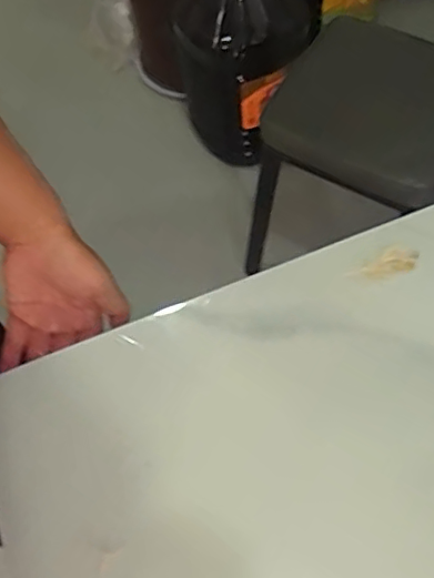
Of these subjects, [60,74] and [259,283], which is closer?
[259,283]

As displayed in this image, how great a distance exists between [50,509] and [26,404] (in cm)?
7.3

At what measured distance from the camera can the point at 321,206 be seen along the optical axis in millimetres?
1274

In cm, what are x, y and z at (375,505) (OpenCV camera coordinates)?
(10.3, 14.0, 40.1)

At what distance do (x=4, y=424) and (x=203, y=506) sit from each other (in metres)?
0.145

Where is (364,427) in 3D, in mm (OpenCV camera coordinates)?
(100, 94, 418)

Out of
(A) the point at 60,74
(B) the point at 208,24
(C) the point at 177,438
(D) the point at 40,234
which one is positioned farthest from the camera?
(A) the point at 60,74

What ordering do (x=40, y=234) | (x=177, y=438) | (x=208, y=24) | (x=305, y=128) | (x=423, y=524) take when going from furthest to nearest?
(x=208, y=24)
(x=305, y=128)
(x=40, y=234)
(x=177, y=438)
(x=423, y=524)

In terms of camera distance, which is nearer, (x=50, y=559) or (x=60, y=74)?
(x=50, y=559)

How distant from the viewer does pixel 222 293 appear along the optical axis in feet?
1.519

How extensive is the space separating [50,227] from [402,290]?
27.2cm

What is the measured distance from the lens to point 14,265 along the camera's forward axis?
49.7 centimetres

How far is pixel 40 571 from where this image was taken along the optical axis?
0.397 metres

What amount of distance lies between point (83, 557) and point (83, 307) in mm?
200

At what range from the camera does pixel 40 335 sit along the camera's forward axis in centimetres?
53.3

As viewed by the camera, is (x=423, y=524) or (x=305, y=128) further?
(x=305, y=128)

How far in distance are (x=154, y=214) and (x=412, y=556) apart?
57.27 inches

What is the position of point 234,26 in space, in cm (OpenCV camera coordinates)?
(3.4, -50.3, 117.8)

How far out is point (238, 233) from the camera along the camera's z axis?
5.484 ft

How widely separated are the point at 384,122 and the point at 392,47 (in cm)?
17.8

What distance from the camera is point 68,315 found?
0.532 meters

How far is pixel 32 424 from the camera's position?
439mm

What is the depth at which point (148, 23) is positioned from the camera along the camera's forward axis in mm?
1437
